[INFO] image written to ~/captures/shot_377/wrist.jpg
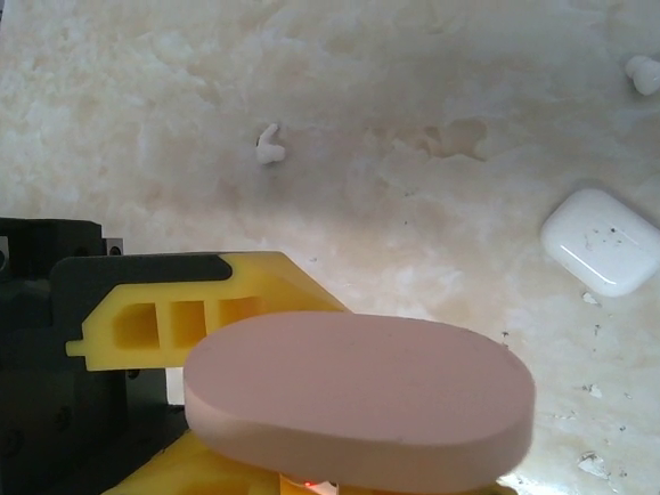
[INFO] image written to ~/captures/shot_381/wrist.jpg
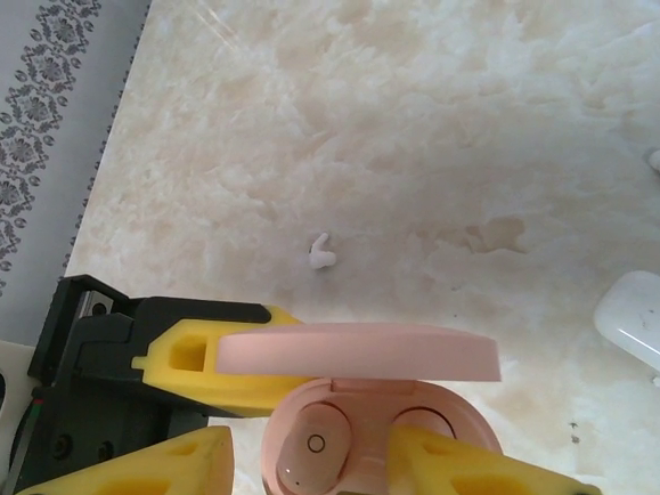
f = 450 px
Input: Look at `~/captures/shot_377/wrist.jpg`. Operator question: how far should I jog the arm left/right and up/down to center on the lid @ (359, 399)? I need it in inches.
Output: right: 0.3, up: 1.1
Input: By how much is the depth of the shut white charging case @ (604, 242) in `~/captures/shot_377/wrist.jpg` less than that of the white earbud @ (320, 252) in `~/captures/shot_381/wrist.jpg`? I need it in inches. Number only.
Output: 5.2
